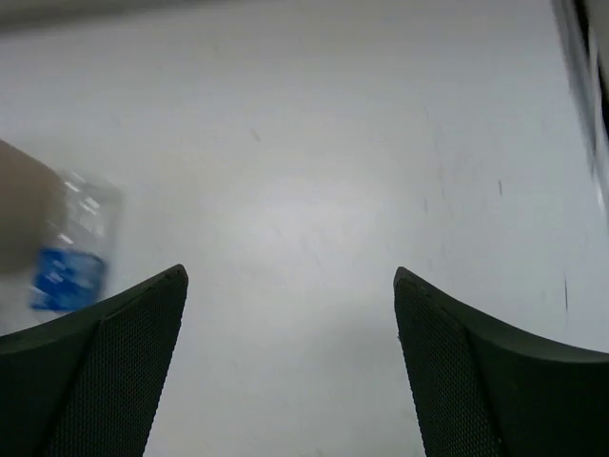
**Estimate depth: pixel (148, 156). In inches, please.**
The camera is 19.5 in from pixel (148, 156).

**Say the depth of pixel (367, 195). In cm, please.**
44.2 cm.

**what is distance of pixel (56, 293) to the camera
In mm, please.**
411 mm from the camera.

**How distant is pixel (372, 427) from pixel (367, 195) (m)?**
The distance is about 0.254 m.

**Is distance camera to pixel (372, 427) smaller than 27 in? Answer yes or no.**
Yes

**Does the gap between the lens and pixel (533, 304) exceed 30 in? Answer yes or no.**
No

